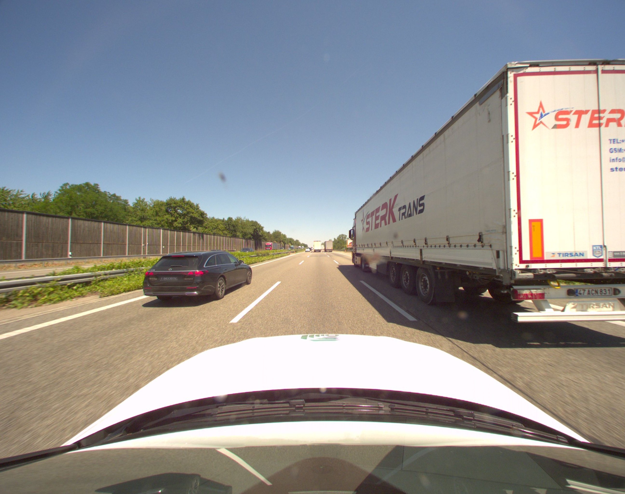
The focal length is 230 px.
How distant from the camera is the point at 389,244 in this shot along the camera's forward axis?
8937 millimetres

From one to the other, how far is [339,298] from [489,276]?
3777 millimetres

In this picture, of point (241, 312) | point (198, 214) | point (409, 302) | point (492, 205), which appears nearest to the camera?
point (492, 205)

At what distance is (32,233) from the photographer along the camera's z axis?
920 inches

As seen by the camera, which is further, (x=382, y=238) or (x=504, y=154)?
(x=382, y=238)

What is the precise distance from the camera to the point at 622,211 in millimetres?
2286

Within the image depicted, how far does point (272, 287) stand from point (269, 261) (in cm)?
2019

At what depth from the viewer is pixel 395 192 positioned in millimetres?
7952

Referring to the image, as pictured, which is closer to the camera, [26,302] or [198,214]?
[26,302]

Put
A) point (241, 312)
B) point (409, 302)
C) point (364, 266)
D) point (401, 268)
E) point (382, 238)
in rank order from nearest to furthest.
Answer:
point (241, 312) < point (409, 302) < point (401, 268) < point (382, 238) < point (364, 266)

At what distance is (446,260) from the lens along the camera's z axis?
16.1 feet

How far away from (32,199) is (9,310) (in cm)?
5964

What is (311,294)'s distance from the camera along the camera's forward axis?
767cm

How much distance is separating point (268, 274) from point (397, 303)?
9.26m

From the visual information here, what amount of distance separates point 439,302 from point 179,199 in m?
58.0

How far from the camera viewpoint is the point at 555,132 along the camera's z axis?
2598mm

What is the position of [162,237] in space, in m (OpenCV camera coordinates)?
(-27.43, -1.42, 41.64)

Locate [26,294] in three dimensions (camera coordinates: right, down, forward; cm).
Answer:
(-847, 141, 682)

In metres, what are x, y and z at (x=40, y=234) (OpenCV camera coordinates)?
(-28.42, -1.16, 24.02)

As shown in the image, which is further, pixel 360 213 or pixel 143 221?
pixel 143 221

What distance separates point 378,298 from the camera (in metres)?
6.85

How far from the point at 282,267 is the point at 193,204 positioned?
148 ft

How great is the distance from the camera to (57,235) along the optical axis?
2559cm
